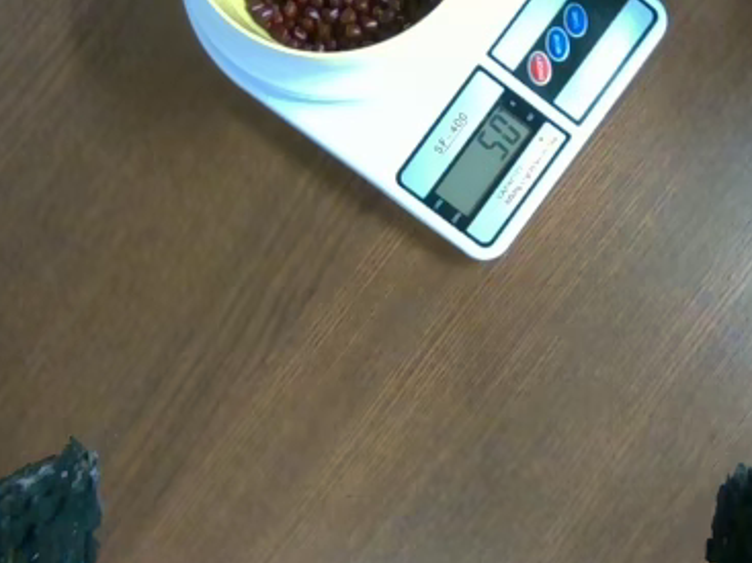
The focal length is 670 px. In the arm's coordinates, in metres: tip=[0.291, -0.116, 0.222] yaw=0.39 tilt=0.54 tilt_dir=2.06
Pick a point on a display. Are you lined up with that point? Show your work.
Display: pixel (494, 146)
Where the gripper would land: (442, 369)
Offset right in the picture ≈ 0.024 m
Offset up in the picture ≈ 0.106 m
Picture right, in the arm's axes = (cos(yaw), sin(yaw)) = (cos(0.39), sin(0.39)) = (0.925, 0.380)
Picture up, in the arm's axes = (-sin(yaw), cos(yaw)) = (-0.380, 0.925)
Move = offset right × picture right + offset up × picture up = 0.024 × (0.925, 0.380) + 0.106 × (-0.380, 0.925) = (-0.018, 0.107) m
New position = tip + move = (0.291, -0.116) + (-0.018, 0.107) = (0.273, -0.009) m
Length of the move = √((-0.018)² + 0.107²) = 0.109 m
Lined up (within 0.02 m)? 0.109 ≥ 0.02, so no
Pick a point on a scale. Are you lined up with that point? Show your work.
Scale: pixel (460, 109)
Where the gripper would land: (442, 369)
Offset right in the picture ≈ 0.008 m
Offset up in the picture ≈ 0.122 m
Picture right, in the arm's axes = (cos(yaw), sin(yaw)) = (cos(0.39), sin(0.39)) = (0.925, 0.380)
Picture up, in the arm's axes = (-sin(yaw), cos(yaw)) = (-0.380, 0.925)
Move = offset right × picture right + offset up × picture up = 0.008 × (0.925, 0.380) + 0.122 × (-0.380, 0.925) = (-0.039, 0.116) m
New position = tip + move = (0.291, -0.116) + (-0.039, 0.116) = (0.252, 0.000) m
Length of the move = √((-0.039)² + 0.116²) = 0.122 m
Lined up (within 0.02 m)? 0.122 ≥ 0.02, so no
